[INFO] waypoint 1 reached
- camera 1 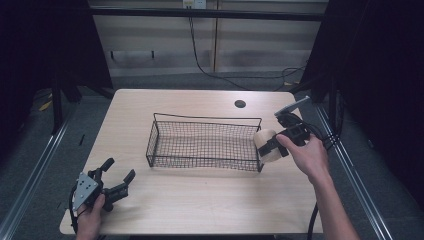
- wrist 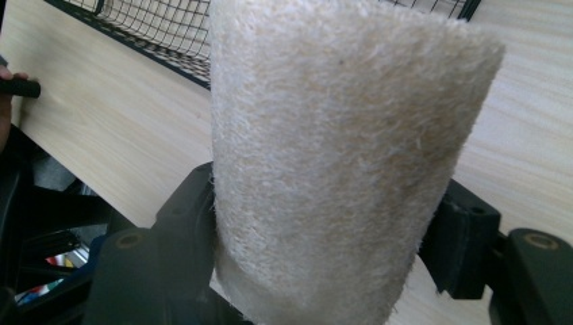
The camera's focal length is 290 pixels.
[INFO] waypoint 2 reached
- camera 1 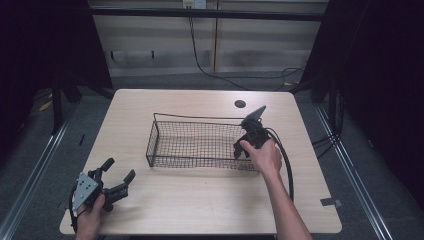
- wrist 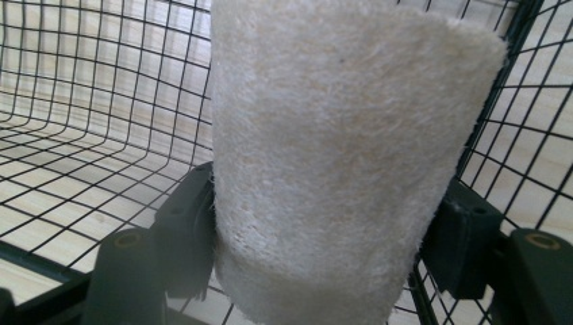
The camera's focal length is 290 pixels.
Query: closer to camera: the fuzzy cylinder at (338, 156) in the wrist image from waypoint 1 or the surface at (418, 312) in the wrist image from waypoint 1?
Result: The fuzzy cylinder at (338, 156) in the wrist image from waypoint 1
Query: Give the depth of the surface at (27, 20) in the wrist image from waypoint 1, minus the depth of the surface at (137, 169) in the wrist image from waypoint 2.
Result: 23.9 centimeters
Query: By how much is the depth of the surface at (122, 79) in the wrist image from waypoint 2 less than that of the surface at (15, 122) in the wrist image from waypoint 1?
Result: 27.4 centimeters
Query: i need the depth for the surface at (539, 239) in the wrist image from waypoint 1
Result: 6.5 centimeters
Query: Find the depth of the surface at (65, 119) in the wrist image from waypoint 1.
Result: 38.2 centimeters
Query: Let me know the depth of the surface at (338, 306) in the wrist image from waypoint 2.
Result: 6.3 centimeters
